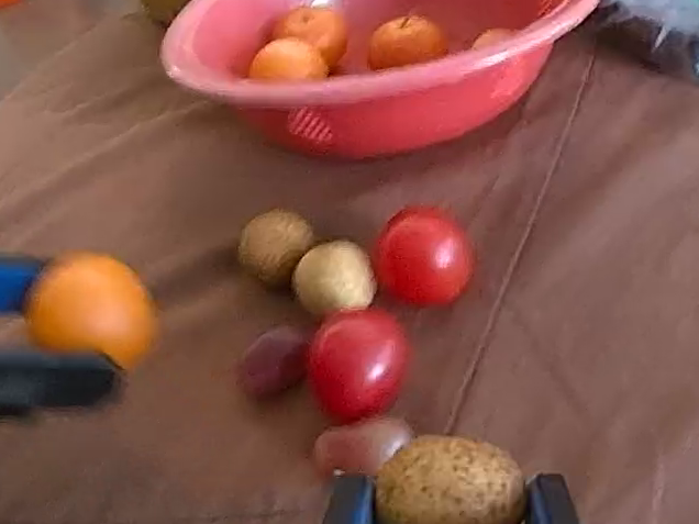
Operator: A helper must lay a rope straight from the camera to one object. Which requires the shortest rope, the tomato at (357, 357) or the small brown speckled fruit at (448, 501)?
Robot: the small brown speckled fruit
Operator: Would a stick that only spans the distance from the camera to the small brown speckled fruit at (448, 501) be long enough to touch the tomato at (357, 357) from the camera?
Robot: no
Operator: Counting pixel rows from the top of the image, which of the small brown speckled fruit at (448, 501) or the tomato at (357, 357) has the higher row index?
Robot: the small brown speckled fruit
